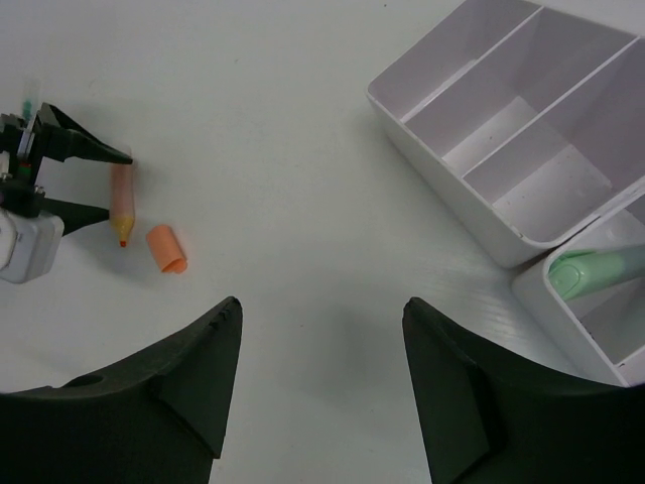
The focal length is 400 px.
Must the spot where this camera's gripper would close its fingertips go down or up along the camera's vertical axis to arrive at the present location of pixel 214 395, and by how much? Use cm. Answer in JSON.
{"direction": "down", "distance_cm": 1.9}

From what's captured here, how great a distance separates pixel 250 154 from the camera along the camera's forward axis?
350 millimetres

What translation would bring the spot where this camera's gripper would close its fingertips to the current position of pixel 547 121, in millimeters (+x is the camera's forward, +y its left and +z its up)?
(36, -106, 81)

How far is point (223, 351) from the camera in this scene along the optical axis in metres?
0.120

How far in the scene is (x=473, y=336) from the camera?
4.02 inches

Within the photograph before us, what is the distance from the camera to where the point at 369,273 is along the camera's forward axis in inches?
11.88

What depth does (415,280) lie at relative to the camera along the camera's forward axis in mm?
290

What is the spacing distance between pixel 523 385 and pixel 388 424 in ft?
0.786

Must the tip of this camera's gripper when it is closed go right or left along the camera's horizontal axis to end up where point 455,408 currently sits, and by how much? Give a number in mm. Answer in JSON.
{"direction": "right", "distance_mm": 31}

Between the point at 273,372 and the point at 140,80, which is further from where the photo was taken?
the point at 140,80

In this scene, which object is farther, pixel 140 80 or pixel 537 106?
pixel 140 80

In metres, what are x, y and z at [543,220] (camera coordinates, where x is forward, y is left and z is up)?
(0.264, -0.145, 0.016)

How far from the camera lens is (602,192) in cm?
25.5

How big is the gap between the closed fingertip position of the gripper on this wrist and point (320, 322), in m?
0.164

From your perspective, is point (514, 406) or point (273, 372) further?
point (273, 372)

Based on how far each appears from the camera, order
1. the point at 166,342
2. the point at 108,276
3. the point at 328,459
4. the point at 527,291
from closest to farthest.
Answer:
the point at 166,342
the point at 527,291
the point at 328,459
the point at 108,276

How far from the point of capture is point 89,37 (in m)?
0.439

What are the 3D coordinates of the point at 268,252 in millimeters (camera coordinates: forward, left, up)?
(331, 49, -7)

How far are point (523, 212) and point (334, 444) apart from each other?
21.4cm

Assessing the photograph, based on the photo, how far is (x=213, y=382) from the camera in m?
0.109

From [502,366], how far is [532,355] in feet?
0.688

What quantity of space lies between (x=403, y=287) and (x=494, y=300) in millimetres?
63

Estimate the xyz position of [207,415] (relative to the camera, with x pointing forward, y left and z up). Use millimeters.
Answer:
(104, 32, -45)

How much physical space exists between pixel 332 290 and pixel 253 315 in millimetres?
70

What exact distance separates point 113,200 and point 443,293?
31.9 centimetres

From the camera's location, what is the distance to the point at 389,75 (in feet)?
0.829

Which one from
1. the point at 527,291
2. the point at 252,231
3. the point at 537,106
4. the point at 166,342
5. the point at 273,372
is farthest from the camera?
the point at 252,231
